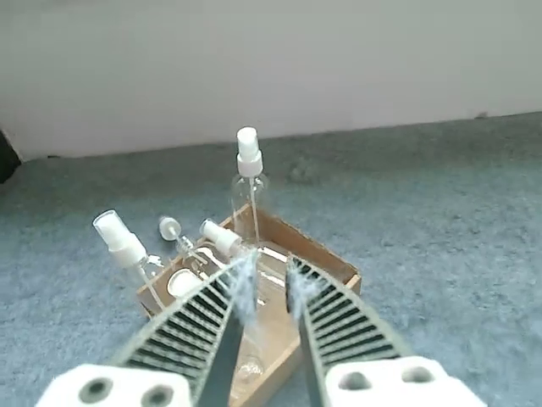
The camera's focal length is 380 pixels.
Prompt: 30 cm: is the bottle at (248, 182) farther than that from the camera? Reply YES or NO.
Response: YES

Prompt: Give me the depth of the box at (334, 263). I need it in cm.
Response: 35.2 cm

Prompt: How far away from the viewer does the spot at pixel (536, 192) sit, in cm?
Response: 39.7 cm

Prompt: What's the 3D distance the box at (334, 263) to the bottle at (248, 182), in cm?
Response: 11.4 cm

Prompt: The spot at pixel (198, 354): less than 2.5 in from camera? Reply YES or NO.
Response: NO

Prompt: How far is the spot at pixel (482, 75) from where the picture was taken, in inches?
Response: 19.9 in

